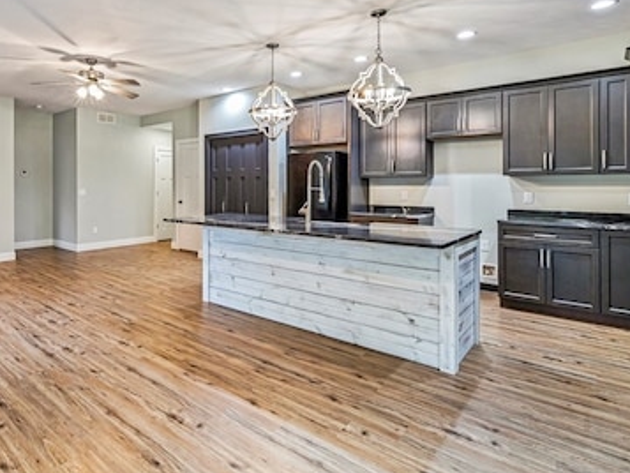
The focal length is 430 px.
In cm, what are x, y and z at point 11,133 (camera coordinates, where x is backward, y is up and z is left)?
(-622, 171, 507)

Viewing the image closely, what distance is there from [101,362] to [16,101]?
6011 millimetres

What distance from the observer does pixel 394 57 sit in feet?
16.8

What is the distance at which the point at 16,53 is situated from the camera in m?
3.98

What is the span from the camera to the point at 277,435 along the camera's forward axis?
239 centimetres

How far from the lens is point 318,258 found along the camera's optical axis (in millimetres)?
3769

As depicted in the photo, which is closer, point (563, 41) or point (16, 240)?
point (563, 41)

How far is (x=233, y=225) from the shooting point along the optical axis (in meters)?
4.01

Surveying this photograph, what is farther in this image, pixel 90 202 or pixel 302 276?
pixel 90 202

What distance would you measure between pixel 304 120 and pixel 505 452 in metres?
4.84

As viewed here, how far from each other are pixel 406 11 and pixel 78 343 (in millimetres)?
3880

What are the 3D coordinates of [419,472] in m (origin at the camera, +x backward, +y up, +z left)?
(-2.24, -1.05, -0.43)

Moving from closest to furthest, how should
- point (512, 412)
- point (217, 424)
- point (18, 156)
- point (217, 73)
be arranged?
point (217, 424) < point (512, 412) < point (217, 73) < point (18, 156)

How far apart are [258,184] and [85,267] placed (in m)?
2.99

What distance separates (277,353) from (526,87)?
12.8 feet

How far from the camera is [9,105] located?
6121 millimetres

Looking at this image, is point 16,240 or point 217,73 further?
point 16,240

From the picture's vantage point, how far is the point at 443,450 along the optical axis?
243cm

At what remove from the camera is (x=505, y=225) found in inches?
193

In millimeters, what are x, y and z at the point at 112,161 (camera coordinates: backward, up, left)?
(-7841, 1482, 4034)

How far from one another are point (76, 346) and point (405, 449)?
8.07 feet

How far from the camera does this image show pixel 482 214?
5.77 meters

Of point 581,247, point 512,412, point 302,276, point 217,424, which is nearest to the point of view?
point 217,424
